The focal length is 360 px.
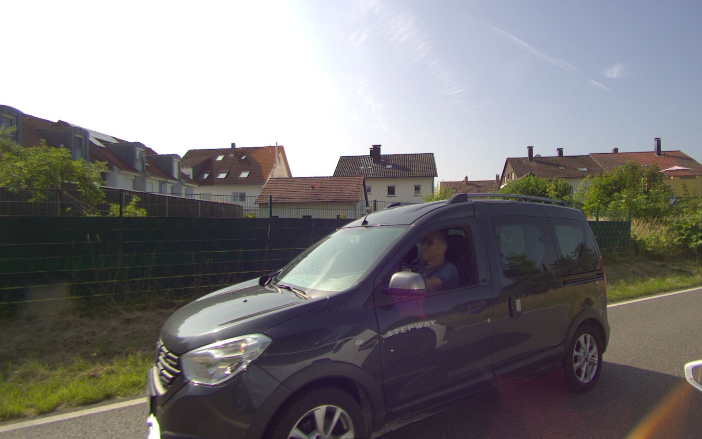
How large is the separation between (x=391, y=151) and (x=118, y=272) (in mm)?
46262

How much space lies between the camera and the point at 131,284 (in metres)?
5.95

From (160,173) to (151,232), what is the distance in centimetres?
3240

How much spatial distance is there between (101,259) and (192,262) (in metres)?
1.34

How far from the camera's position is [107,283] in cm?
568

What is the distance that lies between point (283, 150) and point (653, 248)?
152 ft

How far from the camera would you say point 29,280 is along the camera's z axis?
5.28 meters

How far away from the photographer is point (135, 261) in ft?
19.6

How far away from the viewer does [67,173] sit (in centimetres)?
812

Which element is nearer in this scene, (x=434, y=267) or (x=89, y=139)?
(x=434, y=267)

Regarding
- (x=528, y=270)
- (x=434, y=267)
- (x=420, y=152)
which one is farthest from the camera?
(x=420, y=152)

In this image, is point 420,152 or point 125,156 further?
point 420,152

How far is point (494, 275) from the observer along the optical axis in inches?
104

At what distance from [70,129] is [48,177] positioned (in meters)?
25.1

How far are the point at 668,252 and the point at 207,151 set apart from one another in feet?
173

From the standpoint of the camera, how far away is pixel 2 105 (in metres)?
22.7

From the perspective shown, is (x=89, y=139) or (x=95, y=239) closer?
(x=95, y=239)

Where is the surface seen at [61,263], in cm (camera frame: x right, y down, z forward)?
(-442, 61, 546)

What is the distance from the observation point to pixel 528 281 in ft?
10.2

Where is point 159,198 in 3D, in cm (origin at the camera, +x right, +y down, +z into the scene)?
(-1216, -140, 2250)

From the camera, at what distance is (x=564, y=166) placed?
47236mm

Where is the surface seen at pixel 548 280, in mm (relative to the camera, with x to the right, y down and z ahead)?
(1715, 491, 3174)

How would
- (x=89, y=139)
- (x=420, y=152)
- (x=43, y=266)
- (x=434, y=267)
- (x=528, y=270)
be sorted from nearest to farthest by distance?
(x=528, y=270) → (x=434, y=267) → (x=43, y=266) → (x=89, y=139) → (x=420, y=152)
